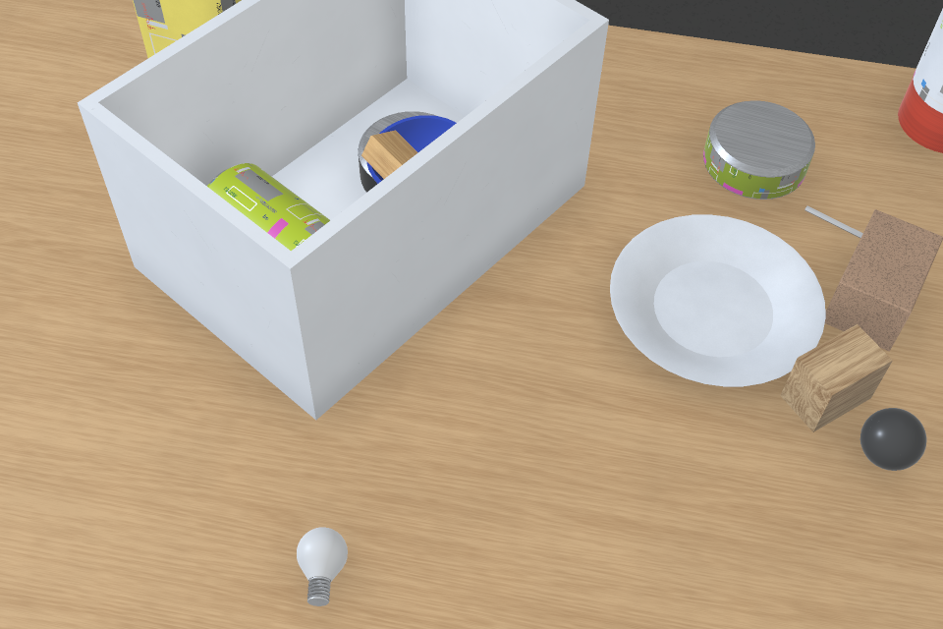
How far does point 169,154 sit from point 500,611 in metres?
0.39

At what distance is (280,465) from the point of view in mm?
778

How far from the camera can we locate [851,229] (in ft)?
2.98

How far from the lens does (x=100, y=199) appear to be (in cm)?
91.5

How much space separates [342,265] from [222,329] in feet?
0.51

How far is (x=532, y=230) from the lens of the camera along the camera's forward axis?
90.5 cm

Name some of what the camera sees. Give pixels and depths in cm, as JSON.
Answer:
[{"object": "bulb", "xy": [321, 561], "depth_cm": 70.8}, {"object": "plate", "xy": [717, 300], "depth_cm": 86.4}]

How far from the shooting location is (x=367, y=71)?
949mm

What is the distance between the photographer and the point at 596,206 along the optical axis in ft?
3.02

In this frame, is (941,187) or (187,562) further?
(941,187)

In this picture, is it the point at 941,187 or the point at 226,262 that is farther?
the point at 941,187

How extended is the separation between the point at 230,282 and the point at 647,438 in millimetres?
303

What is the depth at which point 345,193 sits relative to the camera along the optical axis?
920mm

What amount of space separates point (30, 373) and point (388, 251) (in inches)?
11.16

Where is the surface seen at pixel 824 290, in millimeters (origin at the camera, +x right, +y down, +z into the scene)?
(270, -18, 876)

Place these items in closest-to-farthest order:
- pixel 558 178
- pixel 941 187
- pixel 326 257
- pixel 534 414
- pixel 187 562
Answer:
pixel 326 257 < pixel 187 562 < pixel 534 414 < pixel 558 178 < pixel 941 187

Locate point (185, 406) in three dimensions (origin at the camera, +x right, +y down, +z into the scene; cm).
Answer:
(-20.1, 6.4, 80.4)

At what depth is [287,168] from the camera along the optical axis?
935 mm
